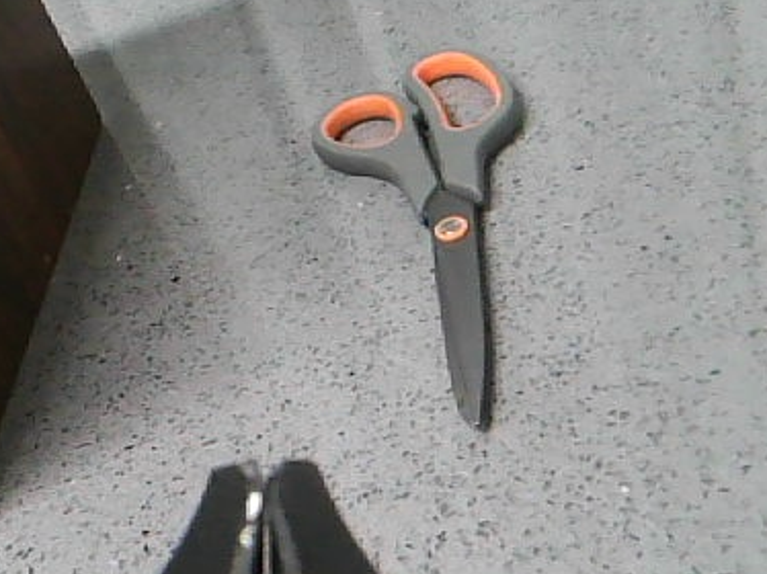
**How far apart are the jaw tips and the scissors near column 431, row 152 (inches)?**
11.1 inches

